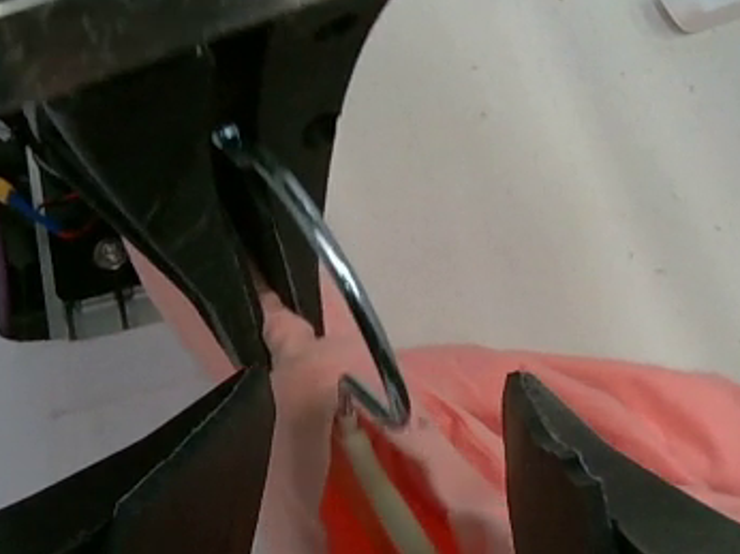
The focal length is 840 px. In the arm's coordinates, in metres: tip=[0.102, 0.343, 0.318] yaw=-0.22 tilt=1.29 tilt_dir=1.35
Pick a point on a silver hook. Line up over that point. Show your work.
Silver hook: pixel (394, 413)
Where the gripper would land: (392, 425)
Error right in the picture: about 0.001 m
Error up in the picture: about 0.002 m
Picture right, in the arm's axes = (cos(yaw), sin(yaw)) = (cos(-0.22), sin(-0.22)) = (0.976, -0.218)
Picture up, in the arm's axes = (-sin(yaw), cos(yaw)) = (0.218, 0.976)
Move = error right * picture right + error up * picture up = 0.001 * (0.976, -0.218) + 0.002 * (0.218, 0.976) = (0.001, 0.002) m
New position = tip + move = (0.102, 0.343) + (0.001, 0.002) = (0.103, 0.345) m
Length of the move = sqrt(0.001^2 + 0.002^2) = 0.002 m
Lined up before moving (within 0.02 m)? 0.002 < 0.02, so yes
